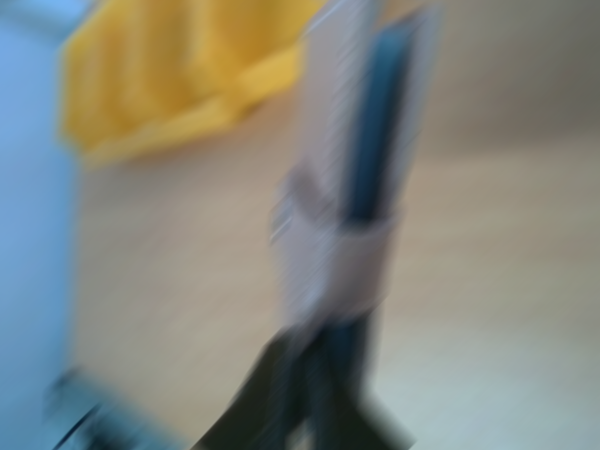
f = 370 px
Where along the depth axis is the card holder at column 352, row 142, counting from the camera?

From the lens, the card holder at column 352, row 142 is about 7.1 cm away.

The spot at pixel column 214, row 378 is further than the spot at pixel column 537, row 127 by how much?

In this image, the spot at pixel column 214, row 378 is behind the spot at pixel column 537, row 127 by roughly 18.9 cm.

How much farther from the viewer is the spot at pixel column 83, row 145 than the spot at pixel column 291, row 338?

Taking the spot at pixel column 291, row 338 as the reference, the spot at pixel column 83, row 145 is farther away by 47.6 cm.

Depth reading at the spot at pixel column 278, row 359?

Seen from the camera, the spot at pixel column 278, row 359 lies at a depth of 7.6 cm.

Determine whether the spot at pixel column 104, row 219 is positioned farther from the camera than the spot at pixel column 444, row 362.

yes

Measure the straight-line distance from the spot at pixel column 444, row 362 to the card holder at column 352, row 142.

The distance from the spot at pixel column 444, row 362 to the card holder at column 352, row 142 is 21.9 cm.

